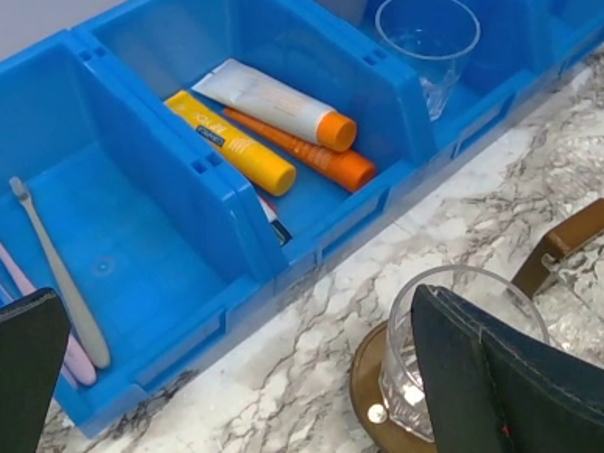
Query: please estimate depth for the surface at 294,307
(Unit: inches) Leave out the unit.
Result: 17.8
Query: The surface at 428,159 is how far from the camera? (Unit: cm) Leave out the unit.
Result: 46.7
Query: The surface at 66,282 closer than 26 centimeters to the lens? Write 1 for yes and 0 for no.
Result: 0
